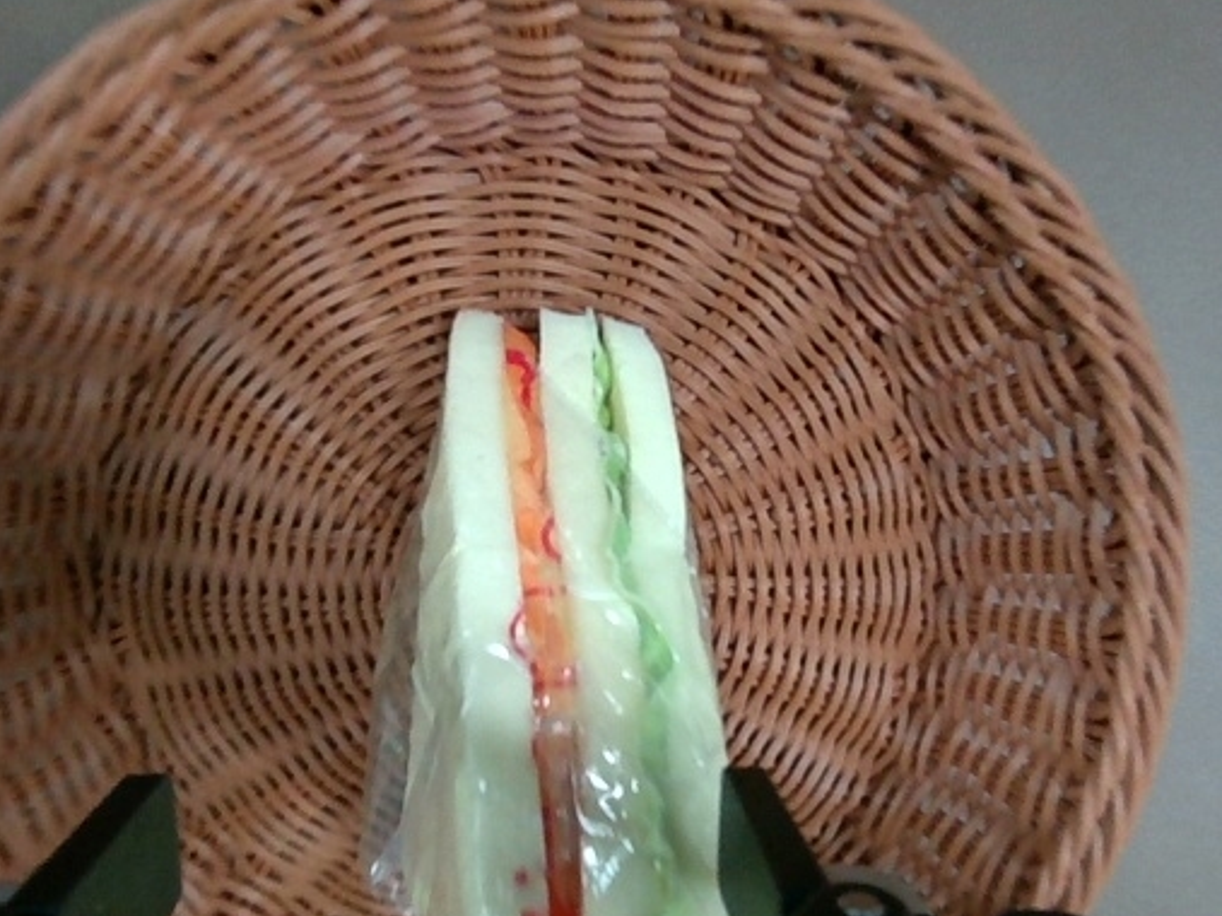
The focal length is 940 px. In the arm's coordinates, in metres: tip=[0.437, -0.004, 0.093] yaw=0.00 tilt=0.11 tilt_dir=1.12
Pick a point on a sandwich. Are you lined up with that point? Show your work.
Sandwich: pixel (553, 734)
Spot straight below the gripper: (511, 801)
Offset right in the picture ≈ 0.007 m
Offset up in the picture ≈ 0.013 m
Picture right, in the arm's axes = (cos(yaw), sin(yaw)) = (cos(0.00), sin(0.00)) = (1.000, 0.000)
Picture up, in the arm's axes = (-sin(yaw), cos(yaw)) = (0.000, 1.000)
Move = offset right * picture right + offset up * picture up = 0.007 * (1.000, 0.000) + 0.013 * (0.000, 1.000) = (0.007, 0.013) m
Goal = tip + move = (0.437, -0.004) + (0.007, 0.013) = (0.444, 0.009) m
Distance to move = sqrt(0.007^2 + 0.013^2) = 0.015 m
Lined up (within 0.02 m)? 0.015 < 0.02, so yes
